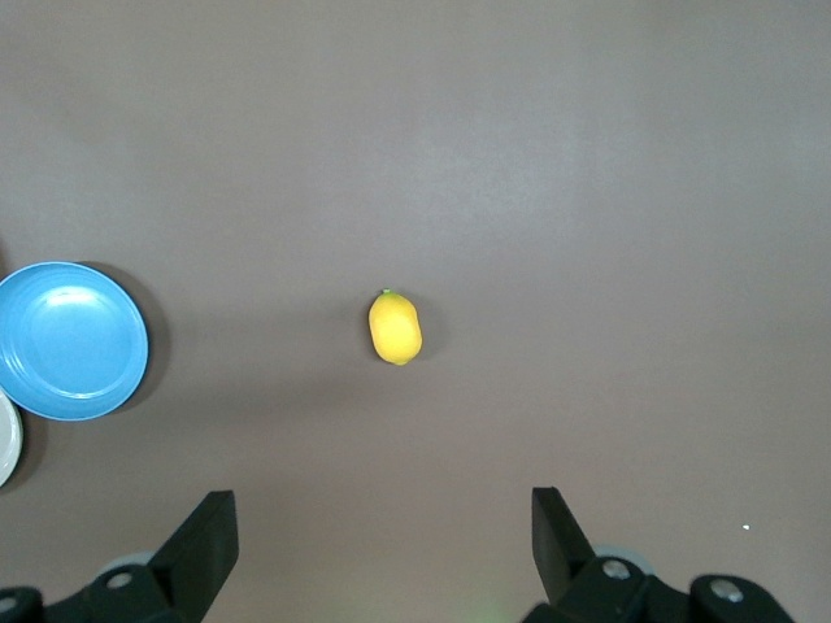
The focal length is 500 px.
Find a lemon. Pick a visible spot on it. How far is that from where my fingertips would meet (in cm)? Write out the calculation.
Where the fingertips would meet: at (385, 496), depth ≈ 16.4 cm
Lemon: at (394, 318), depth ≈ 58.6 cm
Forward = object depth − fingertip depth = 58.6 − 16.4 = 42.2 cm
Right of the fingertips ≈ -1.8 cm
Down from the fingertips ≈ -5.4 cm
Distance = √(forward² + right² + down²) = √(42.2² + (-1.8)² + (-5.4)²) = 42.6 cm
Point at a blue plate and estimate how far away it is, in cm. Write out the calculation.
Pixel: (73, 334)
Edge pixels: (74, 264), (74, 419)
Apparent span = 419 − 264 = 155 px
Actual span ≈ 19.7 cm
Depth = focal length × actual span / apparent span = 500 × 19.7 / 155 = 63.5 cm
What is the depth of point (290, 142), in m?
0.608
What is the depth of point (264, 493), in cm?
67.8
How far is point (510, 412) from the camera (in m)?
0.669
